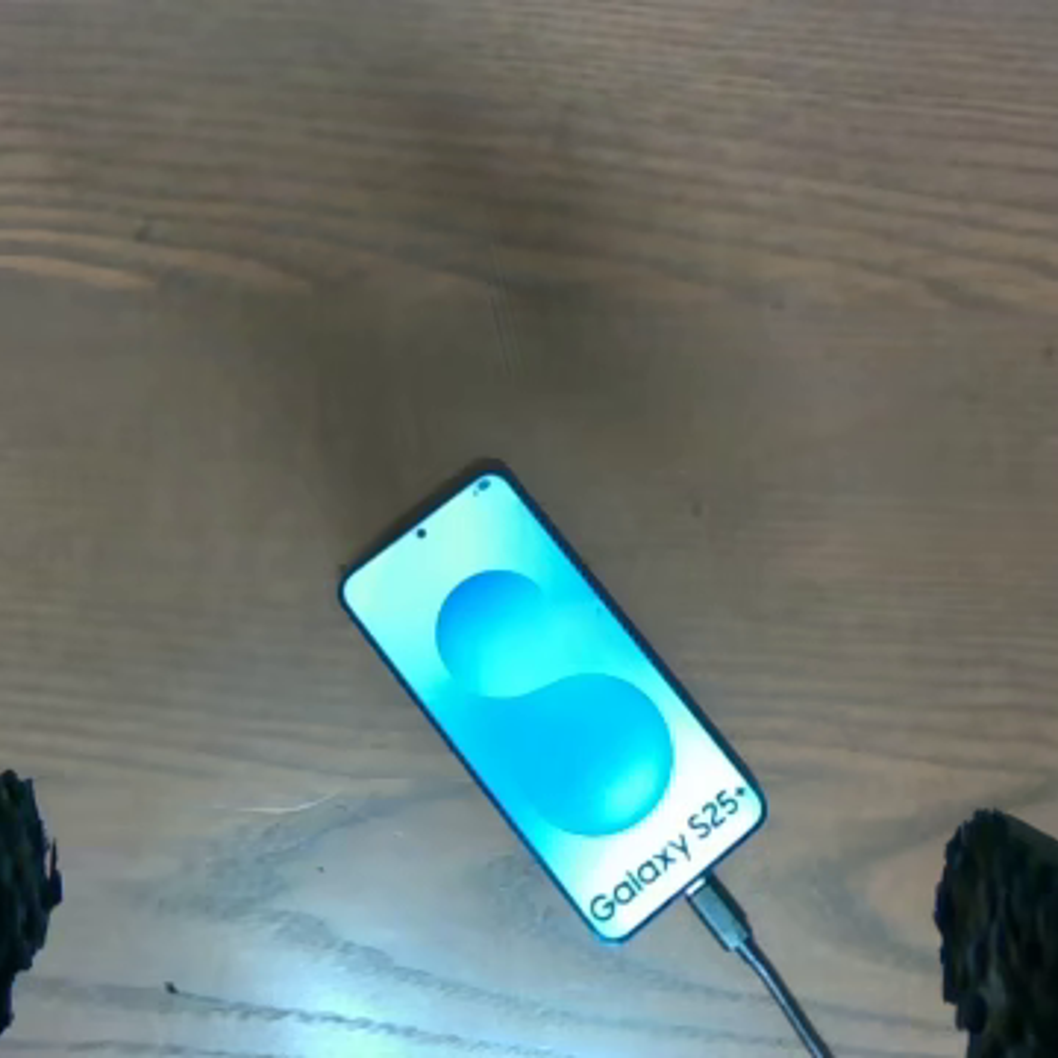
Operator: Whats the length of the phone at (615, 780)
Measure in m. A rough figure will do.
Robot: 0.16 meters
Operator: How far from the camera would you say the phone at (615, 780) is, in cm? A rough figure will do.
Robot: 33 centimeters
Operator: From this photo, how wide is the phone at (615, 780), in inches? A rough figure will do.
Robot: 3 inches
